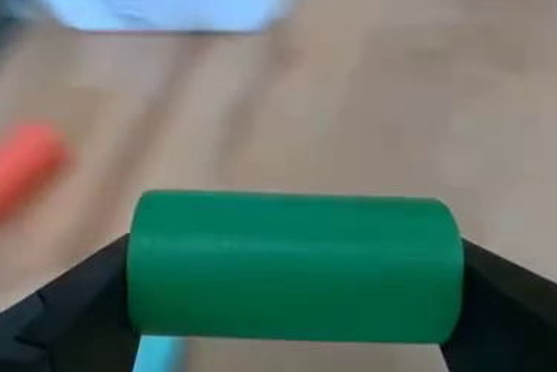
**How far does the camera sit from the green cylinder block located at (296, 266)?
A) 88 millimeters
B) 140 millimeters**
A) 88 millimeters

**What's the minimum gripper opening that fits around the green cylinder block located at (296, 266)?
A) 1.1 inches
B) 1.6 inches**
A) 1.1 inches

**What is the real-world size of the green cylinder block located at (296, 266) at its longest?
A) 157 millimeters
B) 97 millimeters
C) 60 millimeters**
C) 60 millimeters

